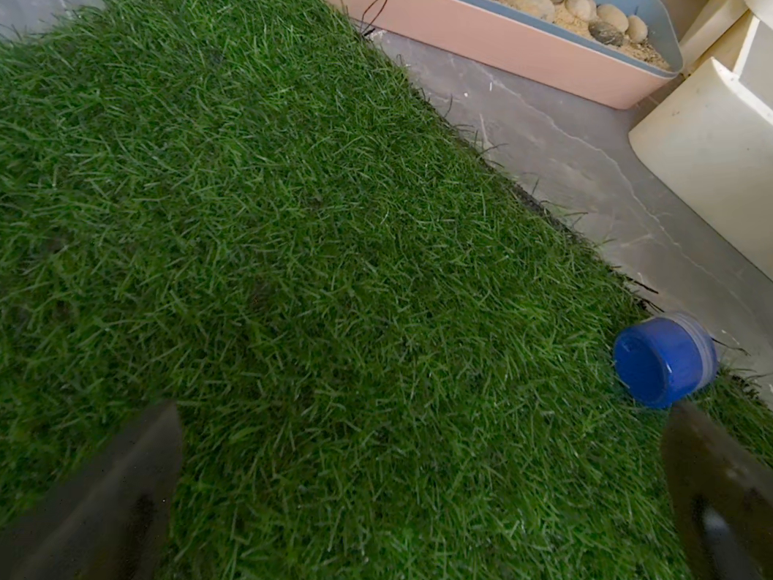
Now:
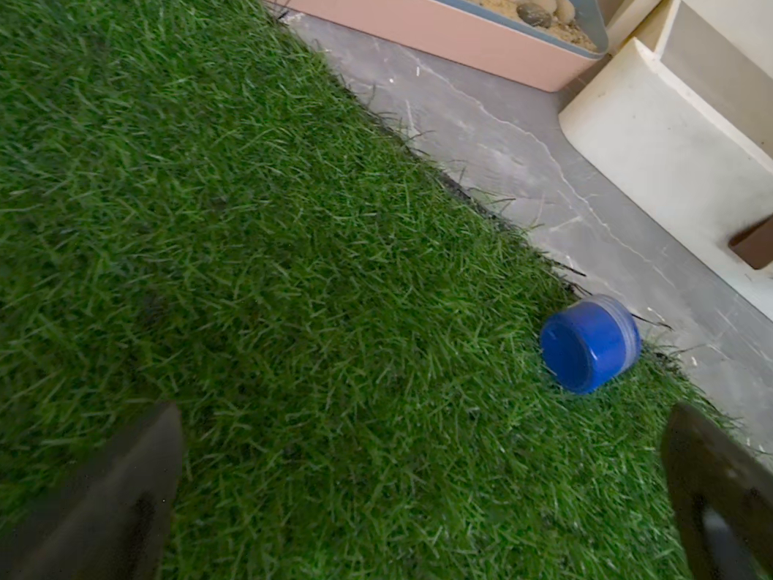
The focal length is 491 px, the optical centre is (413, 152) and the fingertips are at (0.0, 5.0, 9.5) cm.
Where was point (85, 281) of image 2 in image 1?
[206, 265]
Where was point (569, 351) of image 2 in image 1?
[643, 365]
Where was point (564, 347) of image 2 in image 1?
[638, 360]
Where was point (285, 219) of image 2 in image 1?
[373, 220]
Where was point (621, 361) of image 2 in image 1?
[697, 380]
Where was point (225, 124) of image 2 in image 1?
[320, 131]
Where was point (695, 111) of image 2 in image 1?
out of view
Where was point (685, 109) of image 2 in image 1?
[766, 130]
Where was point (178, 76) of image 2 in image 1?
[281, 86]
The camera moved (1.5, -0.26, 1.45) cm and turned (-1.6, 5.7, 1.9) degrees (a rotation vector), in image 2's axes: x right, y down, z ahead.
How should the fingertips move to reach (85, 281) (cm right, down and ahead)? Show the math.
In image 1: (206, 265)
Lens distortion: small
Corrected for the turn = (206, 265) rotated by (1.6, -5.7, -1.9) degrees = (151, 264)
Parallax in x = 151 − 85 = 66 px
Pixels from centre = 151 − 413 = -262 px
Depth = (focal length × move right − pixels from centre × move ahead) ÷ parallax = (491 × 1.5 − (-262) × 1.45) ÷ 66 = (736.5 − (-379.9)) ÷ 66 = 1116.4 ÷ 66 = 16.9 cm
Right of the camera ≈ -11.3 cm
Down from the camera ≈ 4.2 cm
Offset = (right, down, depth) − fingertips = (-11.3, 4.2, 16.9) − (0.0, 5.0, 9.5) = (-11.3, -0.8, 7.4) cm
Between the fingers? no
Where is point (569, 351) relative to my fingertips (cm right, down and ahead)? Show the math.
In image 1: (643, 365)
Lens distortion: small
Corrected for the turn = (643, 365) rotated by (1.6, -5.7, -1.9) degrees = (590, 334)
Parallax in x = 590 − 569 = 21 px
Pixels from centre = 590 − 413 = 177 px
Depth = (focal length × move right − pixels from centre × move ahead) ÷ parallax = (491 × 1.5 − 177 × 1.45) ÷ 21 = (736.5 − 256.65) ÷ 21 = 479.85 ÷ 21 = 22.9 cm
Right of the camera ≈ 7.2 cm
Down from the camera ≈ 8.7 cm
Offset = (right, down, depth) − fingertips = (7.2, 8.7, 22.9) − (0.0, 5.0, 9.5) = (7.2, 3.7, 13.4) cm
Between the fingers? no
